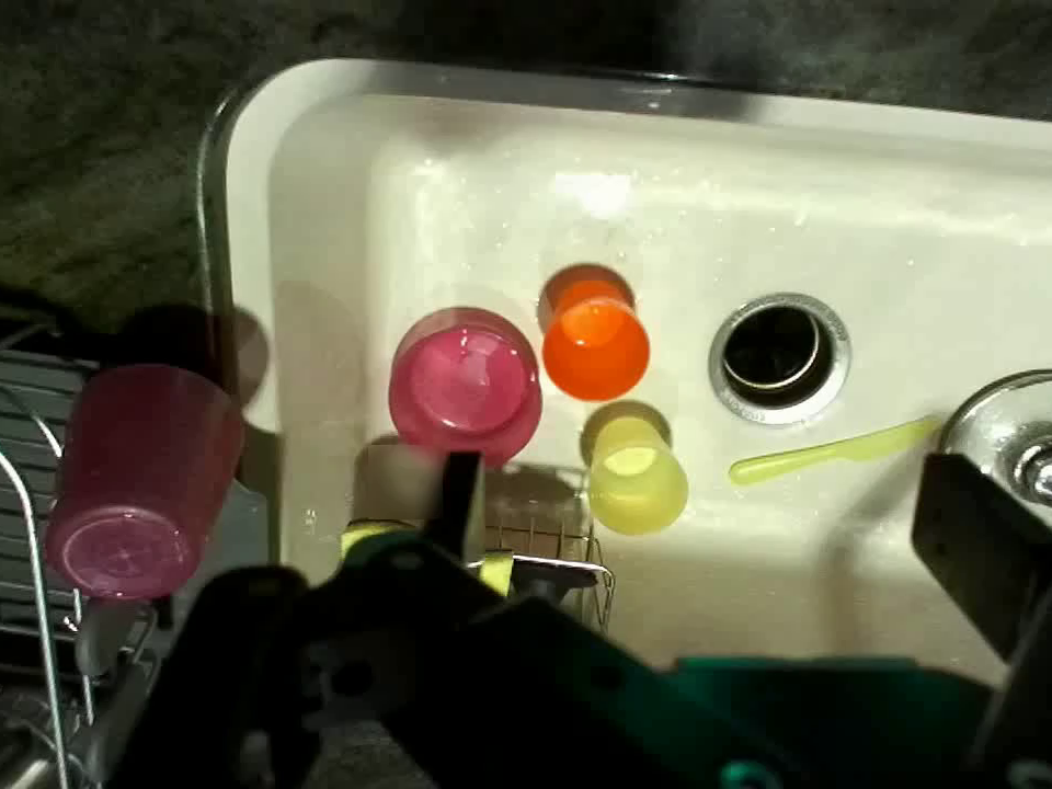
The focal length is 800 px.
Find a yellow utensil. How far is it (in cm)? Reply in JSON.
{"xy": [835, 453], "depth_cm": 68.0}
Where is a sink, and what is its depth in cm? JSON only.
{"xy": [877, 218], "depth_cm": 59.7}
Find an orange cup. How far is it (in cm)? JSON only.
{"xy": [595, 347], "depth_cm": 58.0}
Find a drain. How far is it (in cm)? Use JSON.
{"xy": [779, 358], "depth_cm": 66.9}
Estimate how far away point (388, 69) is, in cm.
40.0
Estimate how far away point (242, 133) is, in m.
0.415
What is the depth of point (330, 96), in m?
0.417
